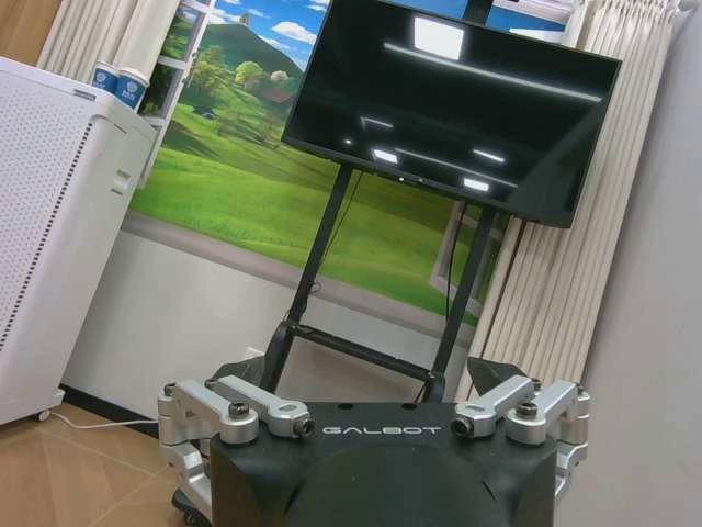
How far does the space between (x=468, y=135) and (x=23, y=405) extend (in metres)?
1.61

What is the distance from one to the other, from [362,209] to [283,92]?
56.6 centimetres

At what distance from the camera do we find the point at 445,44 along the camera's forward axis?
4.584 feet

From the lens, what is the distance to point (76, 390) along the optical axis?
1.63m

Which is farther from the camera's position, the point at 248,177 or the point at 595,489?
the point at 248,177

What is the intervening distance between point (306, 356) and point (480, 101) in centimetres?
106.5

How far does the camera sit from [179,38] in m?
1.74

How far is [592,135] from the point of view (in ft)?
4.35

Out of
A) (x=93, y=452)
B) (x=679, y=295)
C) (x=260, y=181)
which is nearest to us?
(x=679, y=295)

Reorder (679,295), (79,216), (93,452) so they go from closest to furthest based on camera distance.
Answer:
(679,295) < (79,216) < (93,452)

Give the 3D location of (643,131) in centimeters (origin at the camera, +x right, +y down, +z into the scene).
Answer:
(102.9, -46.8, 146.5)

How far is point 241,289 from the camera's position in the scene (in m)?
1.64

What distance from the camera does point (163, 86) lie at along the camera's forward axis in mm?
1725

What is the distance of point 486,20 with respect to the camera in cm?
151.5

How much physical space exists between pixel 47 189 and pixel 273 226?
0.72 metres

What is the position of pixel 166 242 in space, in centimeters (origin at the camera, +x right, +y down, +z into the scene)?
(-69.5, -9.6, 166.9)

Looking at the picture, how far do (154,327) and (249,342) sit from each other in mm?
377

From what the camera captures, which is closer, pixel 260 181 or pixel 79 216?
pixel 79 216

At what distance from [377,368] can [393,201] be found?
62.5 centimetres

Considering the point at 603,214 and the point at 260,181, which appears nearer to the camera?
the point at 603,214

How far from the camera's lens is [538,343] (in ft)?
4.62

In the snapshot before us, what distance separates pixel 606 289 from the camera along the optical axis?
1491 millimetres

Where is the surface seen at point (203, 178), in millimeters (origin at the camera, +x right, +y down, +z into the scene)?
(-554, -346, 1682)
